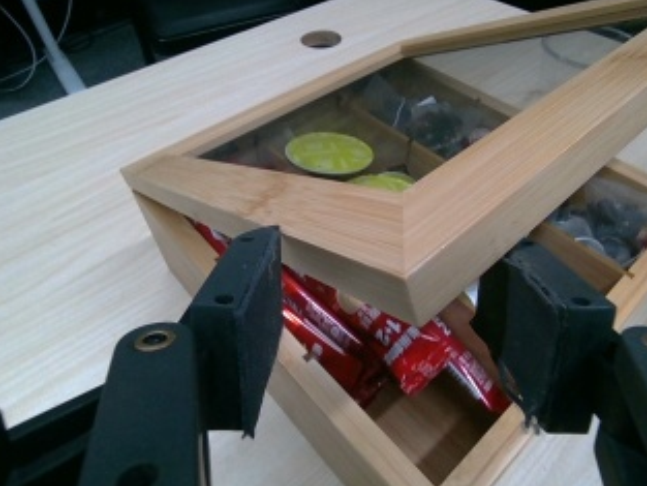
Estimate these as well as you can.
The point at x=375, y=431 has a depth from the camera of 16 cm.
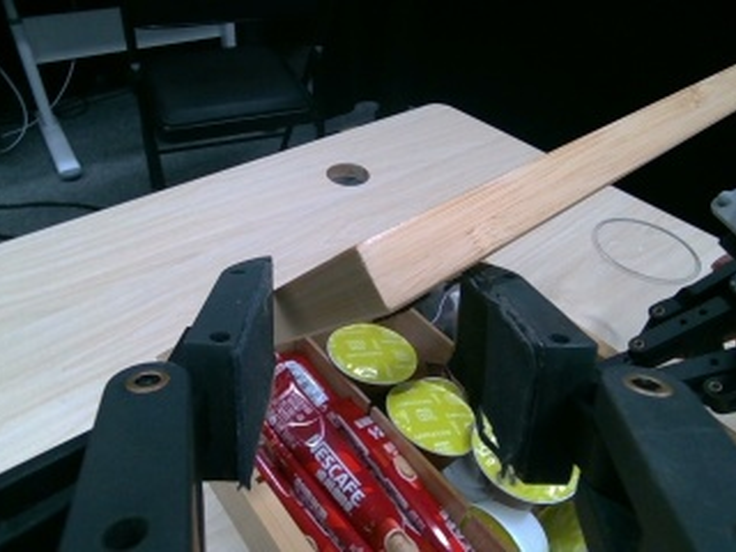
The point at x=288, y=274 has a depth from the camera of 44 cm.
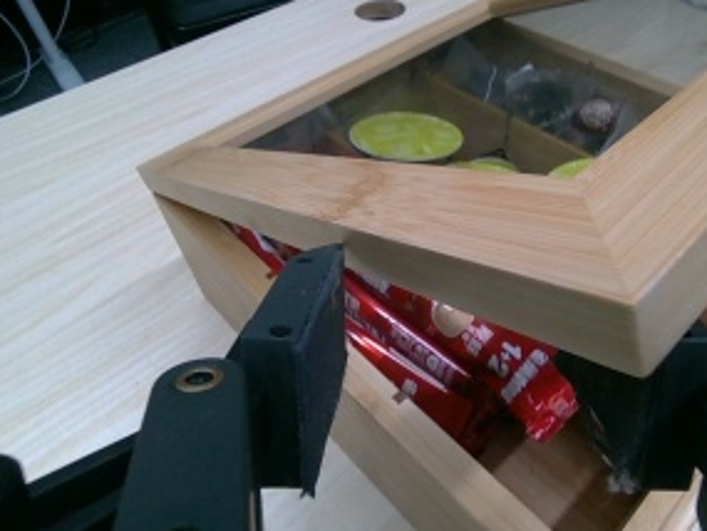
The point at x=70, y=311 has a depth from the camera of 30 cm.
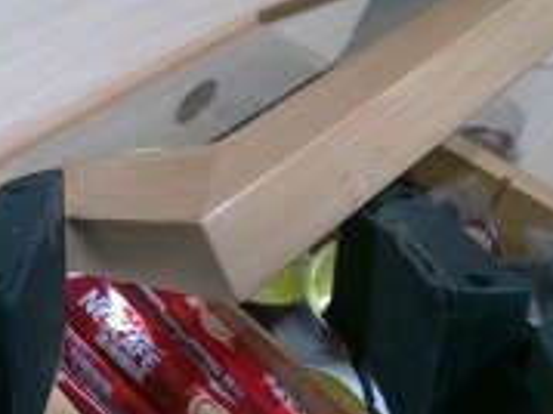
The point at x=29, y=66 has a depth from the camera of 45 cm.
